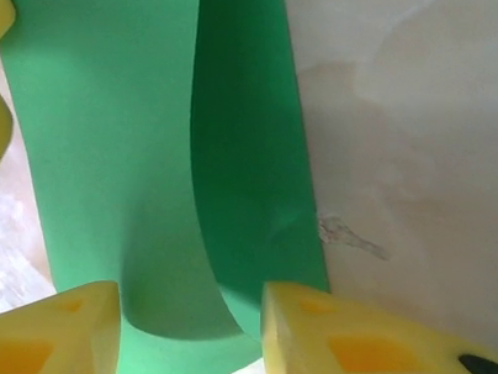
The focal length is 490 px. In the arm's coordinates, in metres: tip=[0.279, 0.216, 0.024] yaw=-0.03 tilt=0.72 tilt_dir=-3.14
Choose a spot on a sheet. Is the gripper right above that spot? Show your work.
Sheet: at (101, 4)
Where the gripper would land: (232, 267)
Gap right in the image ≈ -0.033 m
Gap up in the image ≈ 0.050 m
Image right, in the arm's axes = (cos(yaw), sin(yaw)) = (cos(-0.03), sin(-0.03)) = (1.000, -0.030)
Image up, in the arm's axes = (-sin(yaw), cos(yaw)) = (0.030, 1.000)
Move = gap right × image right + gap up × image up = -0.033 × (1.000, -0.030) + 0.050 × (0.030, 1.000) = (-0.032, 0.051) m
Target = tip + move = (0.279, 0.216) + (-0.032, 0.051) = (0.247, 0.267) m
Distance to move = √((-0.032)² + 0.051²) = 0.060 m
Lined up (within 0.02 m)? 0.060 ≥ 0.02, so no
